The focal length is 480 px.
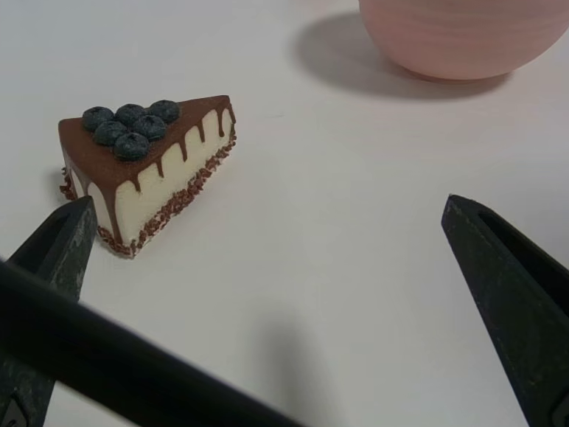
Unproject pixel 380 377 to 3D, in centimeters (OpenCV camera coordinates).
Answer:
(3.6, 6.3, 18.6)

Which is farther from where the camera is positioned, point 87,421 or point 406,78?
point 406,78

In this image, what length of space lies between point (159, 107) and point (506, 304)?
188 millimetres

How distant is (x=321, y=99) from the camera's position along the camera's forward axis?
1.089 ft

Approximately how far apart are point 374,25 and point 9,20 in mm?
365

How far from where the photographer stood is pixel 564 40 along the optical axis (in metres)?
0.390

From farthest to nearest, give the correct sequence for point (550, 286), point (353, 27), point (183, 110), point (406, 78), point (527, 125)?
point (353, 27) → point (406, 78) → point (527, 125) → point (183, 110) → point (550, 286)

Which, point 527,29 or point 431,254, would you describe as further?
point 527,29

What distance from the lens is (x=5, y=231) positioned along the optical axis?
0.239m

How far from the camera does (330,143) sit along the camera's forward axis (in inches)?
11.63

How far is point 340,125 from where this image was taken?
1.016ft

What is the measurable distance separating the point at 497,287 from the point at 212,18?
40.0 centimetres

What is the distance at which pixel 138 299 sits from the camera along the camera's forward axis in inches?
8.29

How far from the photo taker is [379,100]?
13.03 inches

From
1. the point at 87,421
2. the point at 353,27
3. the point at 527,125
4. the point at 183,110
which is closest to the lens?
the point at 87,421

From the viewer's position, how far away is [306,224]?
9.69 inches

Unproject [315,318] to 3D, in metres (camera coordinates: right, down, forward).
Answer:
(0.012, 0.045, 0.206)

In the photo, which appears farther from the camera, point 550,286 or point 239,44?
point 239,44

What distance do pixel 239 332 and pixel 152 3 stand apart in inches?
15.38

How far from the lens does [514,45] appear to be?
0.291m

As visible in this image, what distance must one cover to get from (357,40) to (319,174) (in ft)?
0.573

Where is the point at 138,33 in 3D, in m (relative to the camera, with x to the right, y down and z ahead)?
(-0.132, -0.161, 0.416)

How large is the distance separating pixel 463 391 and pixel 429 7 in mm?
205
